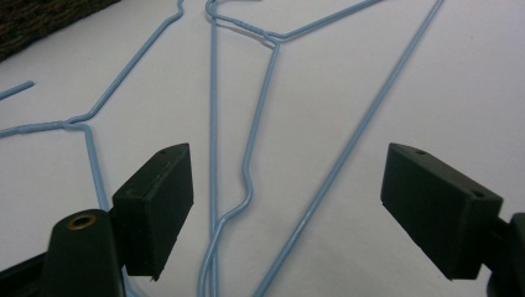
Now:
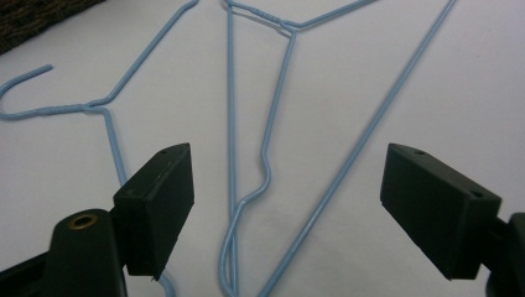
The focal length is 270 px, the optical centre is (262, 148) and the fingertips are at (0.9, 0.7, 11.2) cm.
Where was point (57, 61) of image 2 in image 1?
[38, 77]
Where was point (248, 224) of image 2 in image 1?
[229, 242]
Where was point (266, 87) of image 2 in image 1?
[249, 99]
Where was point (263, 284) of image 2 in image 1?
[251, 293]
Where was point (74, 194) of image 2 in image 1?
[52, 214]
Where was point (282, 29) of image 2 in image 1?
[266, 40]
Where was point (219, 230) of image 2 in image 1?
[200, 248]
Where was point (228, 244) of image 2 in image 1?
[208, 262]
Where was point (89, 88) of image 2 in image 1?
[70, 104]
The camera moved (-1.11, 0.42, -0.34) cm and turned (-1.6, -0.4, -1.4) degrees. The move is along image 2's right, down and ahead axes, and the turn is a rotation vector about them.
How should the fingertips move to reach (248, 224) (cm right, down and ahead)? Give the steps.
Match in image 1: (229, 242)
Lens distortion: small
With the camera's turn undone = (229, 242) rotated by (1.6, 0.4, 1.4) degrees = (229, 233)
Shift in x = 229 - 248 = -19 px
Pixels from centre = 229 - 262 = -33 px
Depth = (focal length * move right - pixels from centre * move ahead) / shift = (270 * (-1.11) - (-33) * (-0.34)) / (-19) = (-299.7 - 11.22) / (-19) = -310.92 / (-19) = 16.4 cm
Right of the camera = (x - centre x) * depth / focal length = (248 - 262) * 16.4 / 270 = -0.9 cm
Down from the camera = (y - centre y) * depth / focal length = (224 - 148) * 16.4 / 270 = 4.6 cm
Offset = (right, down, depth) - fingertips = (-0.9, 4.6, 16.4) - (0.9, 0.7, 11.2) = (-1.8, 3.9, 5.2) cm
Between the fingers? no
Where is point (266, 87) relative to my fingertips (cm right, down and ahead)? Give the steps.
Match in image 1: (249, 99)
Lens distortion: small
With the camera's turn undone = (249, 99) rotated by (1.6, 0.4, 1.4) degrees = (252, 91)
Shift in x = 252 - 266 = -14 px
Pixels from centre = 252 - 262 = -10 px
Depth = (focal length * move right - pixels from centre * move ahead) / shift = (270 * (-1.11) - (-10) * (-0.34)) / (-14) = (-299.7 - 3.4) / (-14) = -303.1 / (-14) = 21.7 cm
Right of the camera = (x - centre x) * depth / focal length = (266 - 262) * 21.7 / 270 = 0.3 cm
Down from the camera = (y - centre y) * depth / focal length = (87 - 148) * 21.7 / 270 = -4.9 cm
Offset = (right, down, depth) - fingertips = (0.3, -4.9, 21.7) - (0.9, 0.7, 11.2) = (-0.6, -5.6, 10.5) cm
Between the fingers? no
